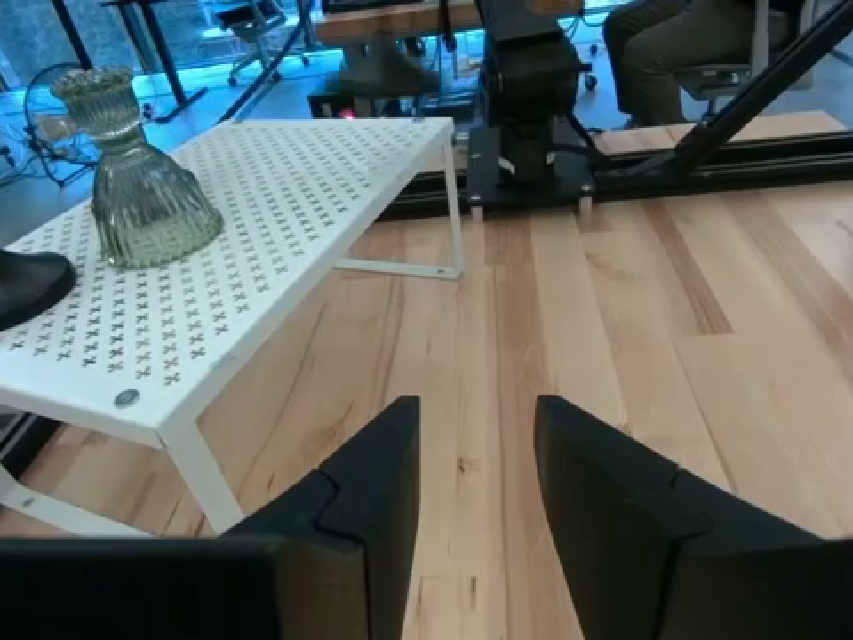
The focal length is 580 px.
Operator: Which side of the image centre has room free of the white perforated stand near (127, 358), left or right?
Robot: Right
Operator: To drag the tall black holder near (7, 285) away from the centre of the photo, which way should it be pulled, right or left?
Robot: Left
